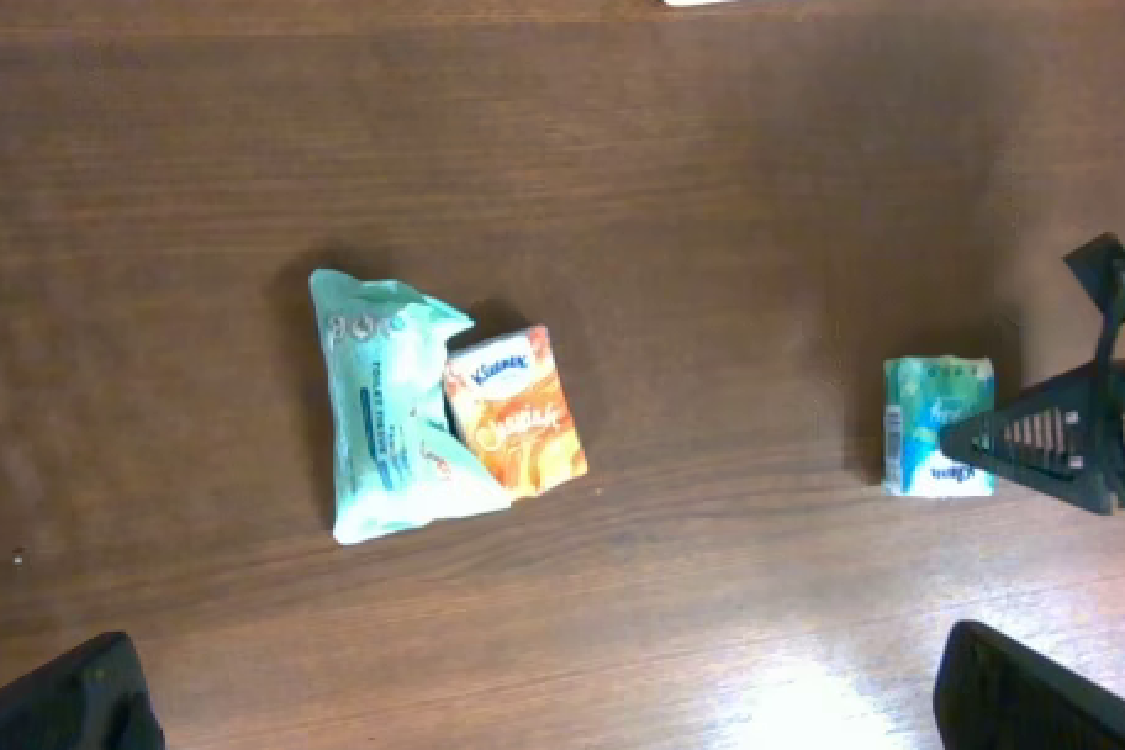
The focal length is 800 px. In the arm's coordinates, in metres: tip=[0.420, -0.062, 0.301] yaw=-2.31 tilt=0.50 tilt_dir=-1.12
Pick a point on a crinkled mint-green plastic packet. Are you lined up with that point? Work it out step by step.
Crinkled mint-green plastic packet: pixel (410, 474)
Spot straight below the gripper: (425, 467)
Gap right in the image ~ -0.007 m
Gap up in the image ~ -0.003 m
Image right, in the arm's axes = (cos(yaw), sin(yaw)) = (cos(-2.31), sin(-2.31)) = (-0.674, -0.739)
Image up, in the arm's axes = (-sin(yaw), cos(yaw)) = (0.739, -0.674)
Move = gap right * image right + gap up * image up = -0.007 * (-0.674, -0.739) + (-0.003) * (0.739, -0.674) = (0.003, 0.007) m
New position = tip + move = (0.420, -0.062) + (0.003, 0.007) = (0.423, -0.055) m
Distance to move = sqrt(0.003**2 + 0.007**2) = 0.008 m
Lined up (within 0.02 m)? 0.008 < 0.02, so yes
